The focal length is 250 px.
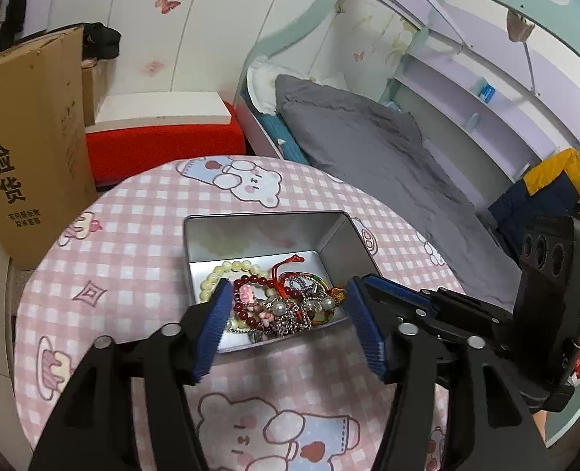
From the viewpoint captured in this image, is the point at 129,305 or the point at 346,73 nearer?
the point at 129,305

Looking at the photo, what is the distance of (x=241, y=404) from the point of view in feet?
0.493

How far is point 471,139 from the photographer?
1.165 meters

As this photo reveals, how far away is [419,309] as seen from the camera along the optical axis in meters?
0.129

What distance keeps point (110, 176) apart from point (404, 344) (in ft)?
3.905

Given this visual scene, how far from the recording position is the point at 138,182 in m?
0.236

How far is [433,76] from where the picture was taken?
4.072 feet

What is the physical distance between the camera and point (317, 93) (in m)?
1.077

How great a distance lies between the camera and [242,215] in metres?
0.176

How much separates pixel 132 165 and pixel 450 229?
53.34 inches

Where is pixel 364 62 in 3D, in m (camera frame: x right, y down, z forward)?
(0.509, -1.158, 1.306)

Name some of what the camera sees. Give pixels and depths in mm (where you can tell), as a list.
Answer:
- cream bead bracelet (227, 267)
- table (137, 221): 208 mm
- silver metal tin (248, 233): 197 mm
- red bench (161, 145): 895 mm

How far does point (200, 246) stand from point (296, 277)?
0.300 ft

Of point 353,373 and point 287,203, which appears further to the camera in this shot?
point 287,203

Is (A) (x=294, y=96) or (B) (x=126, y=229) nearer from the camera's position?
(B) (x=126, y=229)

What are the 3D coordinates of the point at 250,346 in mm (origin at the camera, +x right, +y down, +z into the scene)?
(-21, 60, 122)

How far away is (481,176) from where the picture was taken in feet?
3.799

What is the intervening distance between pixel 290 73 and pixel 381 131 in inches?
23.79
